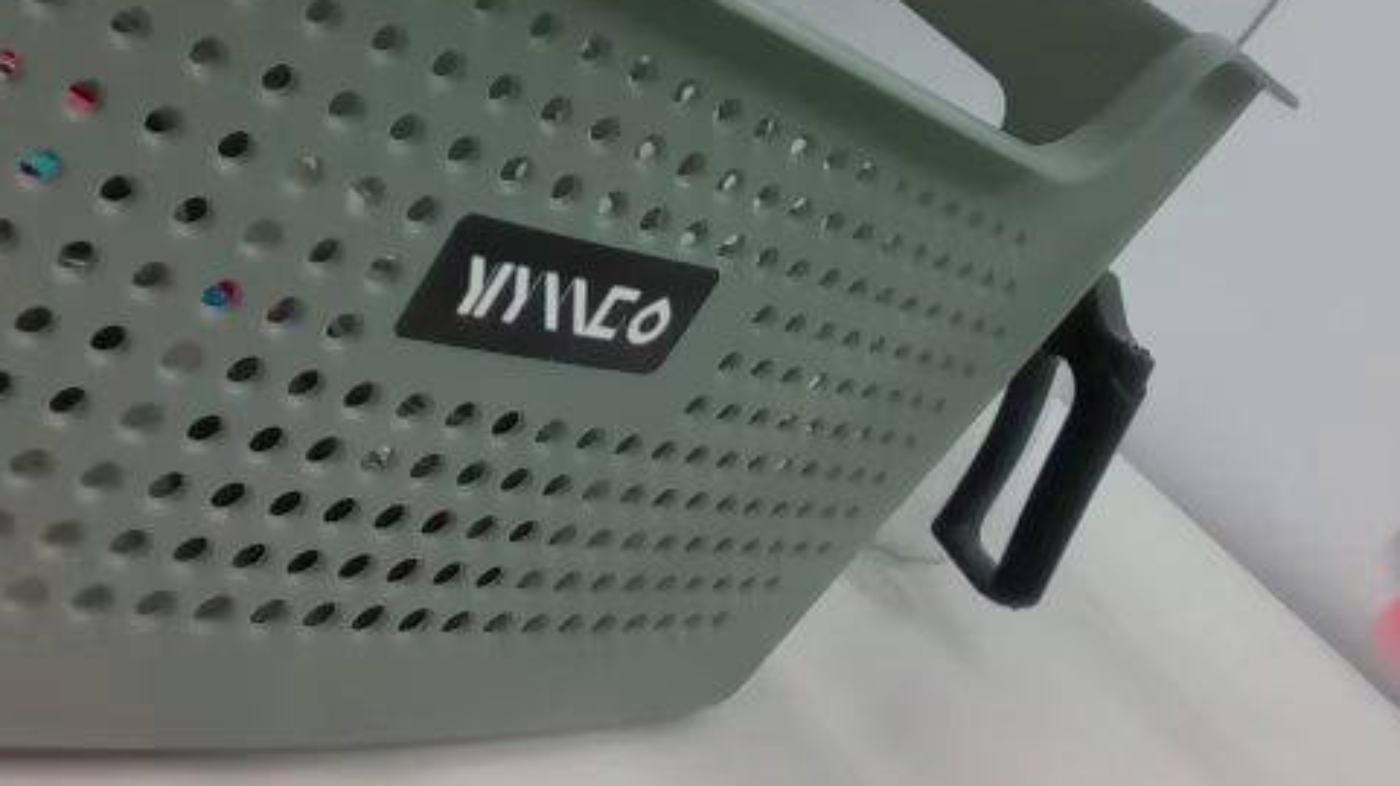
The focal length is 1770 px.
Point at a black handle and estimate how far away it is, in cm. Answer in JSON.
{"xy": [1110, 368], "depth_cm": 53.7}
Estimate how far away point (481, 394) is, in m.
0.268
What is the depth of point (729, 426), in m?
0.318
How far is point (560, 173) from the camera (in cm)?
24.8
